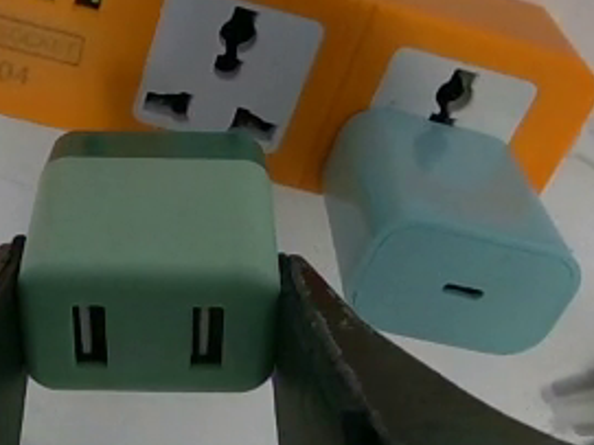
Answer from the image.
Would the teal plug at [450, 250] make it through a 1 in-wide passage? No.
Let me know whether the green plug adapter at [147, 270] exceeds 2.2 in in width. No.
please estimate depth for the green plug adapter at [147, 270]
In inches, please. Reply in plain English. It's roughly 5.0 in from the lens.
